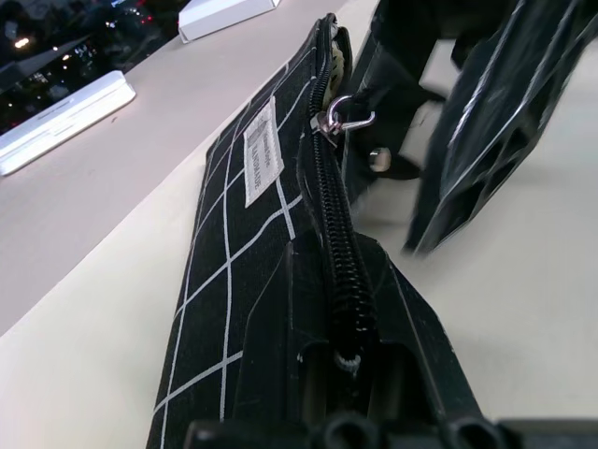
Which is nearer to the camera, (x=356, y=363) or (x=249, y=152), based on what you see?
(x=356, y=363)

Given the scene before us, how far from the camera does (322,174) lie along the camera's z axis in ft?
0.33

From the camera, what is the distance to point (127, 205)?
28.7 centimetres

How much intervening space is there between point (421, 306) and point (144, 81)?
0.59 meters

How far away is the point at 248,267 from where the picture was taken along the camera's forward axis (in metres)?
0.14

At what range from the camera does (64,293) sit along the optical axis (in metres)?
0.24

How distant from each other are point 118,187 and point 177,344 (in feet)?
0.70

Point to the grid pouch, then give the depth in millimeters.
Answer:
[225,233], 163 millimeters

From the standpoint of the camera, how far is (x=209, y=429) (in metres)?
0.05

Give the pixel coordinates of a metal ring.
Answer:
(333,118)

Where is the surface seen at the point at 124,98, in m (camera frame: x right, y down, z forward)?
(-0.237, -0.174, 0.494)

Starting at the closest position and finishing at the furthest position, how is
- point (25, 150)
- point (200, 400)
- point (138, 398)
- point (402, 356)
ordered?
point (402, 356)
point (200, 400)
point (138, 398)
point (25, 150)

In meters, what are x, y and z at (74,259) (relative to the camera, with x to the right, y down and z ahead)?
(-0.163, 0.024, 0.262)

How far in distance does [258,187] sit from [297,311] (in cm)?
9.2

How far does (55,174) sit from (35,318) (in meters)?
0.24

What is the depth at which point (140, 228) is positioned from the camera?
0.25 metres

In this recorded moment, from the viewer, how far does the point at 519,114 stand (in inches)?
3.46

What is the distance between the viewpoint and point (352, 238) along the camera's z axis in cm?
7.7

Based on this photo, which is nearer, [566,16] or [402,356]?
[402,356]
